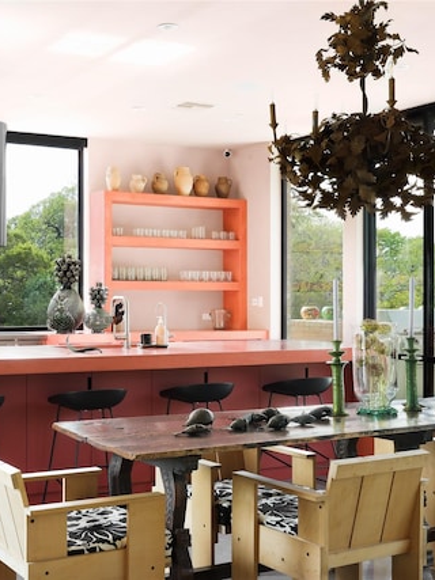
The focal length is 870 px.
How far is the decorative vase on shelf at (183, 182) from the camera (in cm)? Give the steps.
Endpoints: (183, 166), (183, 195)
Physical size ~ 32.5 cm
Apparent size = 195 - 166 = 29 px
Depth = focal length * physical size / apparent size = 870 * 32.5 / 29 = 975.0 cm
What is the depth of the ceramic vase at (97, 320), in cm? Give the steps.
Endpoints: (84, 320), (112, 320)
Physical size ~ 19.0 cm
Apparent size = 112 - 84 = 28 px
Depth = focal length * physical size / apparent size = 870 * 19.0 / 28 = 590.4 cm
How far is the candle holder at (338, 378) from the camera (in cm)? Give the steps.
Endpoints: (337, 339), (338, 417)
Physical size ~ 33.4 cm
Apparent size = sqrt((338 - 337)**2 + (417 - 339)**2) = 78 px
Depth = focal length * physical size / apparent size = 870 * 33.4 / 78 = 372.5 cm
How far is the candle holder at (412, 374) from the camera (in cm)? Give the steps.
Endpoints: (412, 335), (413, 413)
Physical size ~ 35.2 cm
Apparent size = sqrt((413 - 412)**2 + (413 - 335)**2) = 78 px
Depth = focal length * physical size / apparent size = 870 * 35.2 / 78 = 392.6 cm
